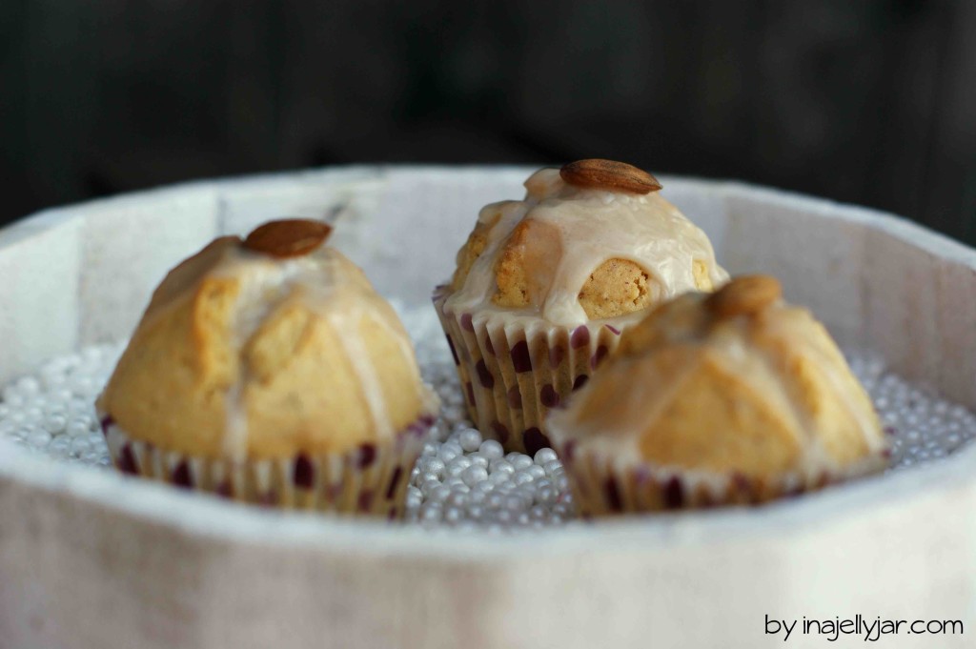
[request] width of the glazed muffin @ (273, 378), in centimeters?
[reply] 6.3 centimeters
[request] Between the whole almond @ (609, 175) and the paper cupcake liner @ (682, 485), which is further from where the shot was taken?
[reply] The whole almond
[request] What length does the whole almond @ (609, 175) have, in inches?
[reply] 0.9 inches
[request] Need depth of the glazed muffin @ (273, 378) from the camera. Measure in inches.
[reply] 13.7 inches
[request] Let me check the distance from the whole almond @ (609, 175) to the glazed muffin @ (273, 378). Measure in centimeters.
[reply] 10.5 centimeters
